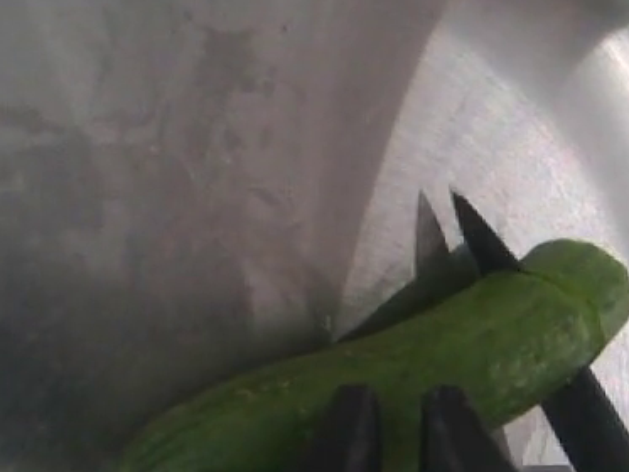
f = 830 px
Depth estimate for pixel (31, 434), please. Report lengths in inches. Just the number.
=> 5.0
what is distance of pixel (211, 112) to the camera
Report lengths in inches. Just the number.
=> 5.7
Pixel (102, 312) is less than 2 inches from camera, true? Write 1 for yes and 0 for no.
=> 0
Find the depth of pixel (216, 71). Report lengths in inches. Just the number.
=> 5.7
